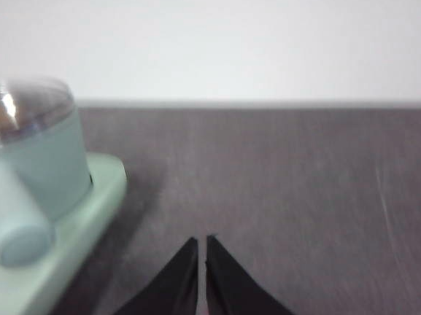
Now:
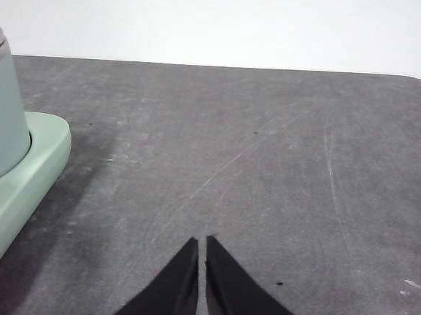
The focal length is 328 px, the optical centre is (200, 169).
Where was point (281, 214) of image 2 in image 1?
[332, 251]
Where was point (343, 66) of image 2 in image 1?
[393, 97]
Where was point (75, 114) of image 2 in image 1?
[128, 152]
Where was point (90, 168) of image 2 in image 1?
[142, 203]
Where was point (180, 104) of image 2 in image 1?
[226, 141]
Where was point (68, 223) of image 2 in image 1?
[122, 257]
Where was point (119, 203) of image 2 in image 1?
[169, 237]
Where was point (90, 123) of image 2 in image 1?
[142, 161]
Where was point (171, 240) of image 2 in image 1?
hidden
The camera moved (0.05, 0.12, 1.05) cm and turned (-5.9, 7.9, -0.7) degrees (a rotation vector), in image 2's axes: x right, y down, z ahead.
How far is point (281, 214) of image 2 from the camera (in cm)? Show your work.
Same point in image 1: (332, 251)
Lens distortion: small
Without the rotation = (332, 251) rotated by (5.9, -7.9, 0.7) degrees = (279, 214)
Parallax in x = 279 - 281 = -2 px, too small to triangulate
Depth: about 31.3 cm
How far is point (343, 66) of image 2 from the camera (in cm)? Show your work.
Same point in image 1: (393, 97)
Lens distortion: small
Without the rotation = (393, 97) rotated by (5.9, -7.9, 0.7) degrees = (342, 69)
Parallax in y = 69 - 66 = 3 px, too small to triangulate
Depth: about 66.0 cm
